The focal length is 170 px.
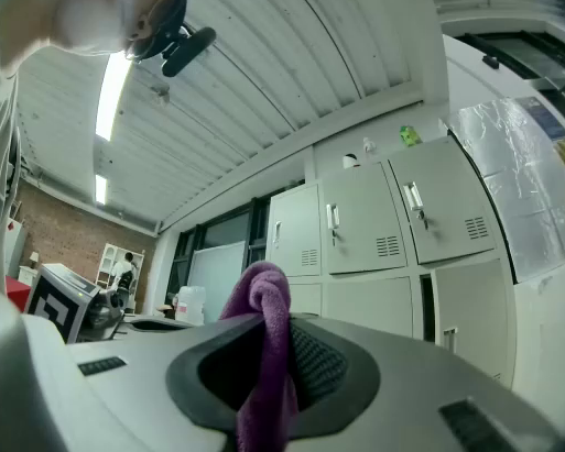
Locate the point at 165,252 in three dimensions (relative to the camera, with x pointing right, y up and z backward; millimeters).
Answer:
(-2697, -604, -3339)

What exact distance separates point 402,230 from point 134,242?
511.2 centimetres

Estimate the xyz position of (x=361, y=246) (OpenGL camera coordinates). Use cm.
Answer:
(26.7, -6.9, -53.1)

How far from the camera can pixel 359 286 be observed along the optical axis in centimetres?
48.8

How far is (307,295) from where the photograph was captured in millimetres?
595

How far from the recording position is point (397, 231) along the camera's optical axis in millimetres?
485

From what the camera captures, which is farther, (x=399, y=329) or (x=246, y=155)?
(x=246, y=155)

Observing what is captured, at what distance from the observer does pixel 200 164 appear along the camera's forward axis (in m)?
2.099

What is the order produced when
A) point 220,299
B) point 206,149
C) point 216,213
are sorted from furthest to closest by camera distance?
point 216,213 > point 220,299 > point 206,149

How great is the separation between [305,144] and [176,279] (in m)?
3.582

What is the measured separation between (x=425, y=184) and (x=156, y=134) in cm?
247.7

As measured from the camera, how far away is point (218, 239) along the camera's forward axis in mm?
2747

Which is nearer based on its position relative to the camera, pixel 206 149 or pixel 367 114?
pixel 367 114

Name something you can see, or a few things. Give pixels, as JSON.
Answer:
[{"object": "cloth", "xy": [261, 379]}]

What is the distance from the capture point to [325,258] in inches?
23.97

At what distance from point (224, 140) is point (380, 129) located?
161.0 cm

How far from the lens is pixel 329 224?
62.4 centimetres

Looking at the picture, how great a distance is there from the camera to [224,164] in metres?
2.124
